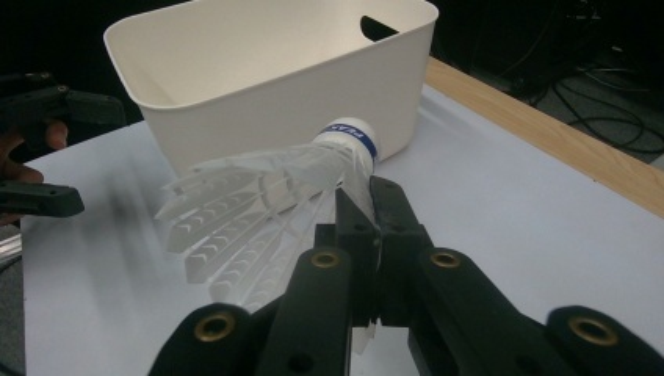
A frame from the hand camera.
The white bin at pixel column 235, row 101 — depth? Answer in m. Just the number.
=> 0.22
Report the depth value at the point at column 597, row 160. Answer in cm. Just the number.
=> 39
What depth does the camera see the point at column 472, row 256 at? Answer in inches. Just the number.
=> 12
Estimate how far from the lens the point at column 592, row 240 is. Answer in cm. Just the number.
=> 30
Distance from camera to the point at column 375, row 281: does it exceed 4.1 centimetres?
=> yes
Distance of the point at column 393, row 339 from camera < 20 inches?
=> yes
